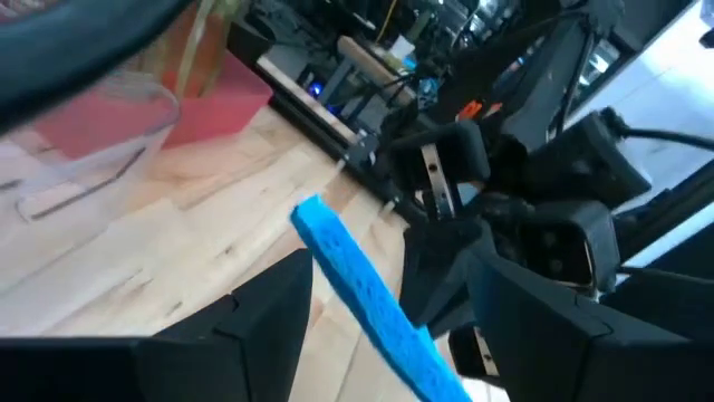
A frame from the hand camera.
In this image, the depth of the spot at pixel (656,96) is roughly 353.6 cm.
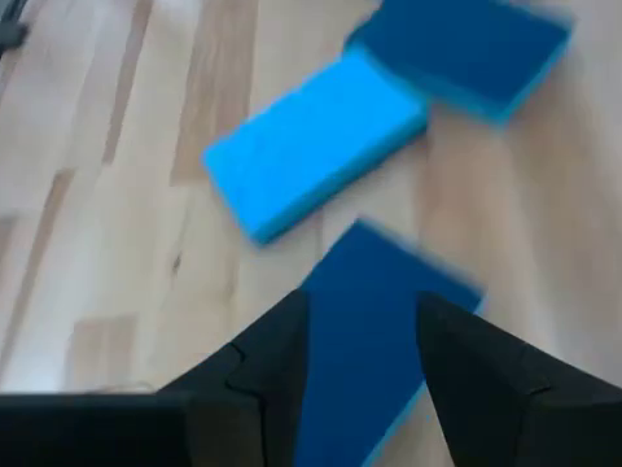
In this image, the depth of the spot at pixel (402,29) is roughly 24.1 cm.
